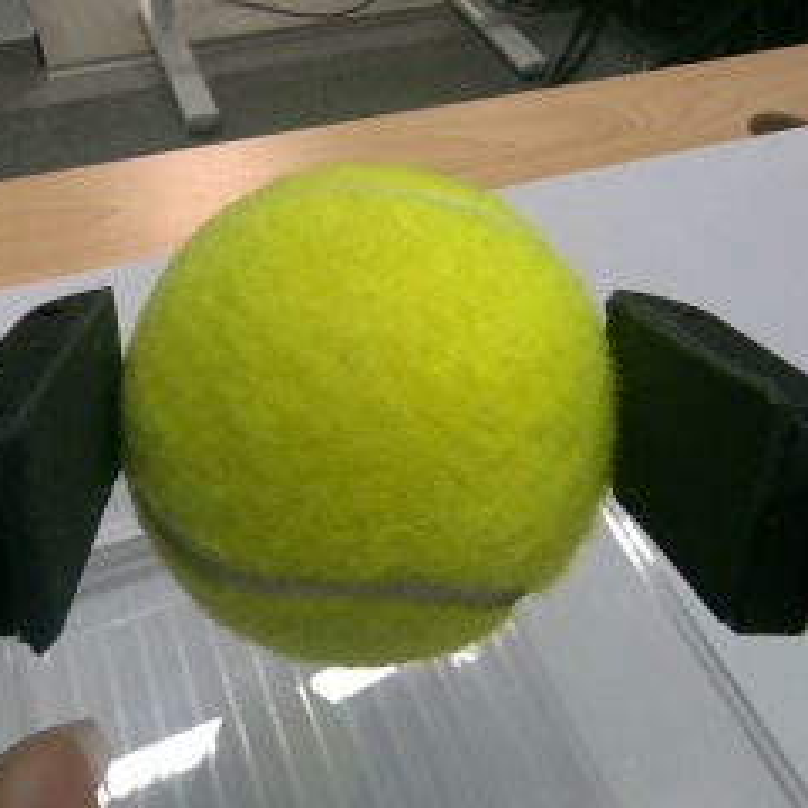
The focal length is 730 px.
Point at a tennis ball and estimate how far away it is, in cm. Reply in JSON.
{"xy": [368, 412], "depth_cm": 6.6}
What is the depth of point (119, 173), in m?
0.39
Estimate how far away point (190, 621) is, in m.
0.23
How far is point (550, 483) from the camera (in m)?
0.07
